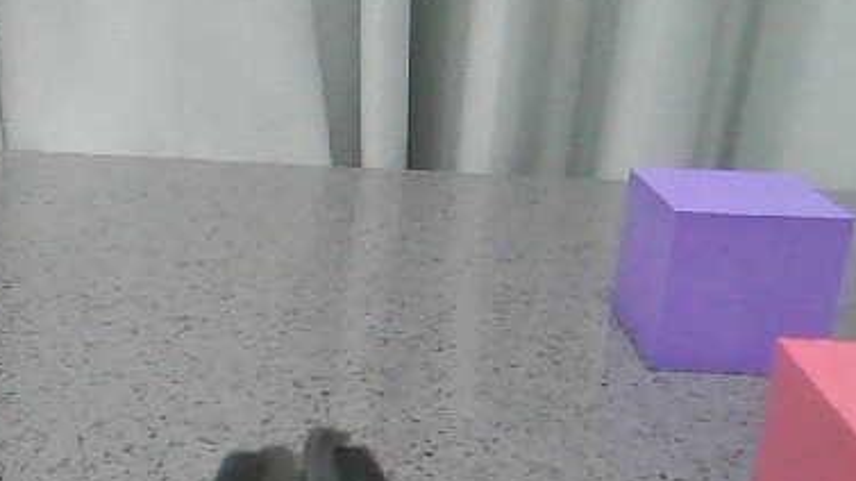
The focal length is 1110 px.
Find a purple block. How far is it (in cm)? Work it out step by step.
Position in the image: (727, 266)
Opposite edges: (619, 267), (846, 278)
Size in pixels = √((846 - 619)² + (278 - 267)²) = 227 px
True size ≈ 8.0 cm
Depth = focal length × true size / size in pixels = 1110 × 8.0 / 227 = 39.1 cm
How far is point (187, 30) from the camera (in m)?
0.64
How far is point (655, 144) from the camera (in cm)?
65.6
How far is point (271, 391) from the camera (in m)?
0.37
